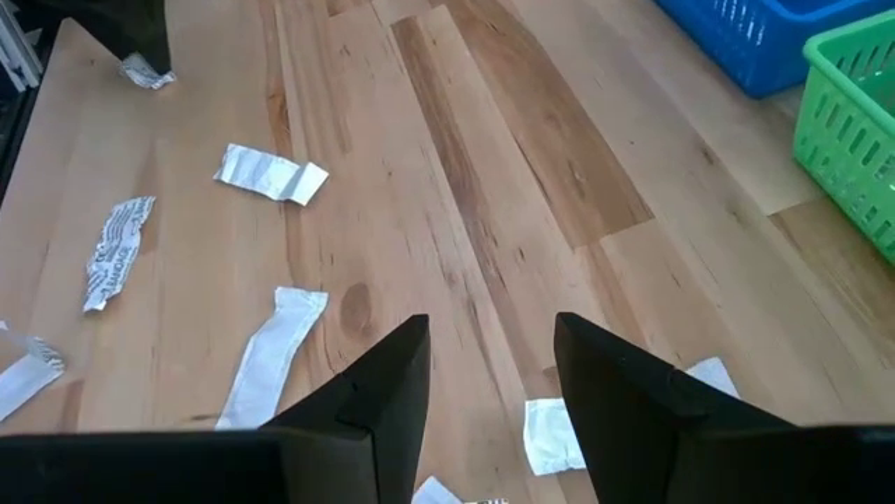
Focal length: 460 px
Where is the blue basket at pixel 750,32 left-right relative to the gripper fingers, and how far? 128 mm right.
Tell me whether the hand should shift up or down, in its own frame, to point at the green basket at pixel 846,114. Up.
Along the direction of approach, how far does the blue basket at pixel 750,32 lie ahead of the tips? 141 mm.
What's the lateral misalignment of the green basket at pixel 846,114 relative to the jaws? 138 mm right.
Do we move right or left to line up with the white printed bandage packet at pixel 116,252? Left.
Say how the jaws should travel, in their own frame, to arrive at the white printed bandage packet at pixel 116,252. 223 mm left, 43 mm down, 166 mm forward.
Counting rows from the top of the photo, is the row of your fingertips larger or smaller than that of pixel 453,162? Larger.
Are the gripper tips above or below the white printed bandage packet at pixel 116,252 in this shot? Below.
